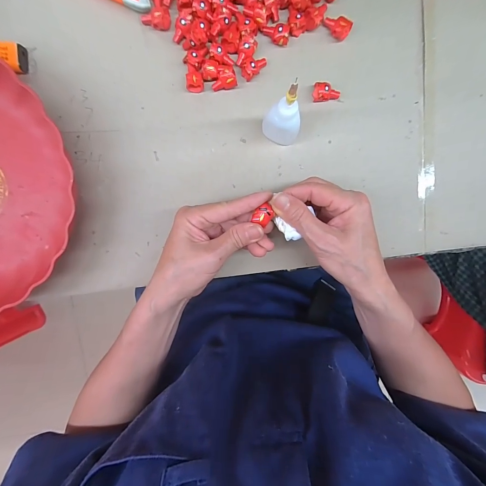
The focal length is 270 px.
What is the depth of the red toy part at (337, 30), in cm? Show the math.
Edge pixels: (322, 23), (353, 23)
Physical span ≈ 3.0 cm
Span in pixels = 353 - 322 = 31 px
Distance = focal length * physical span / span in pixels = 270 * 3.0 / 31 = 26.1 cm
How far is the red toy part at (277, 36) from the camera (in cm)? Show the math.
Edge pixels: (260, 31), (289, 31)
Physical span ≈ 2.8 cm
Span in pixels = 289 - 260 = 29 px
Distance = focal length * physical span / span in pixels = 270 * 2.8 / 29 = 26.1 cm
